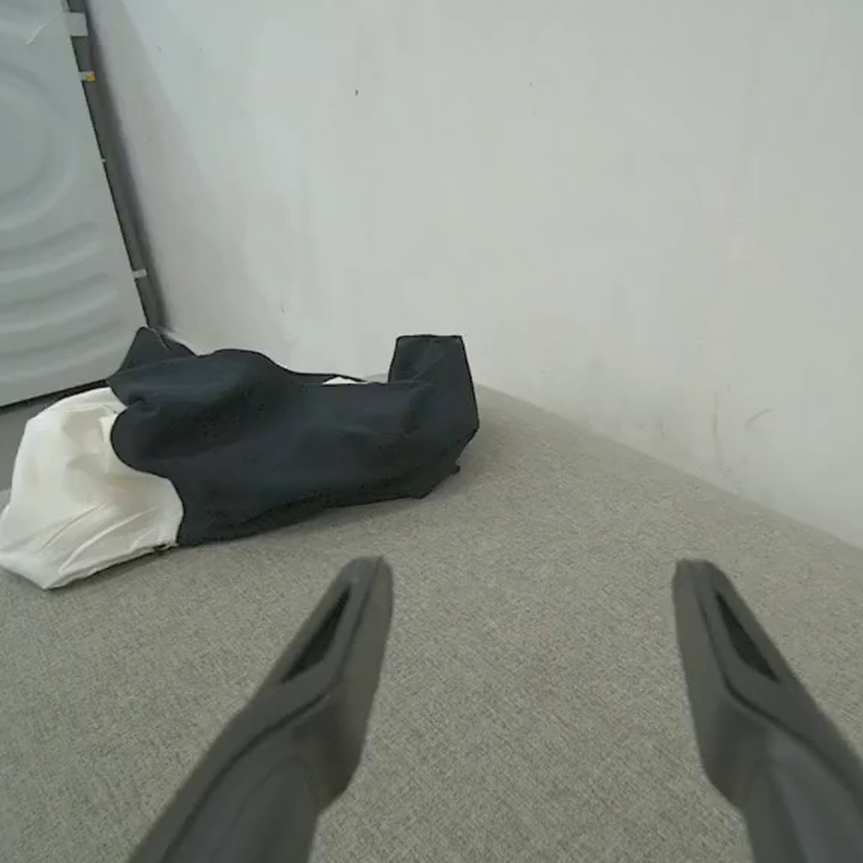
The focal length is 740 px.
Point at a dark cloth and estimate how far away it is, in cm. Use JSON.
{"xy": [276, 445], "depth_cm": 40.6}
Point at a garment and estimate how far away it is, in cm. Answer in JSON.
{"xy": [90, 516], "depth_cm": 37.9}
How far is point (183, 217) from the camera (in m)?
1.38
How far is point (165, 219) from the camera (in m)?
1.46
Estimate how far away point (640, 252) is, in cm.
60.9
